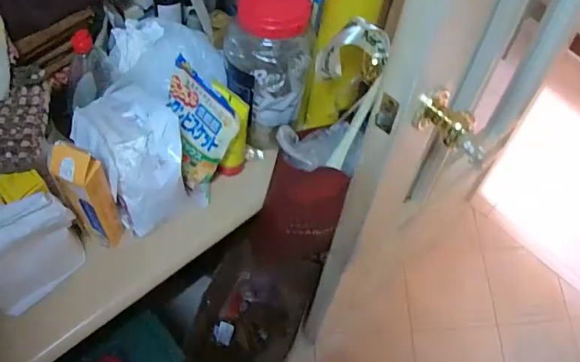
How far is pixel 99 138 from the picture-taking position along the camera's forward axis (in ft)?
1.947

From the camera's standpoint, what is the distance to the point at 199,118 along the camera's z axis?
68.5 cm

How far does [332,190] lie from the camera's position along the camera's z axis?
0.724 m

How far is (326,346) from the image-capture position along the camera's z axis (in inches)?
53.88

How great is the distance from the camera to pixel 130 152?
1.981ft

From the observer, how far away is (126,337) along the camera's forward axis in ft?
2.927

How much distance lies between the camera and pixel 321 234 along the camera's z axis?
83.2 cm

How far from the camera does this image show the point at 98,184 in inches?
21.94
